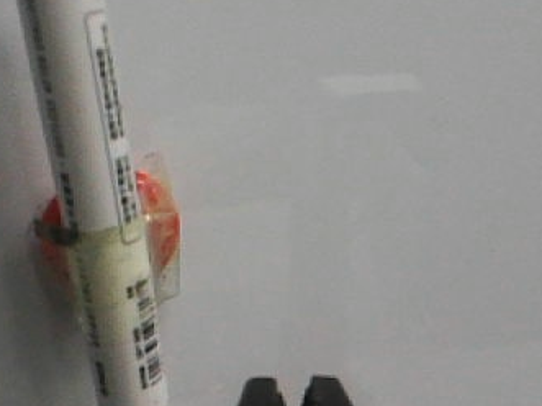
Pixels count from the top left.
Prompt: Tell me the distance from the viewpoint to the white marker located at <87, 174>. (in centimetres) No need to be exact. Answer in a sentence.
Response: From the lens, the white marker located at <87, 174> is about 15 cm away.

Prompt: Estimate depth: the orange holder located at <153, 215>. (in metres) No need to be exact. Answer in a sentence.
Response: The orange holder located at <153, 215> appears at a camera distance of 0.17 m.

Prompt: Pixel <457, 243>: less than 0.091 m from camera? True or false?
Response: False.

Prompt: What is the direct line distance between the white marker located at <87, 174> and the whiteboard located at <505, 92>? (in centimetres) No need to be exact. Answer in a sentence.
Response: Between the white marker located at <87, 174> and the whiteboard located at <505, 92>, the distance is 12 cm.

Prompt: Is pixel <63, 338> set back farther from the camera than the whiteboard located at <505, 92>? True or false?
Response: False.

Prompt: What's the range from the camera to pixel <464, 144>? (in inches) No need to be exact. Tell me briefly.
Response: Along the camera's viewing axis, pixel <464, 144> is 9 in out.

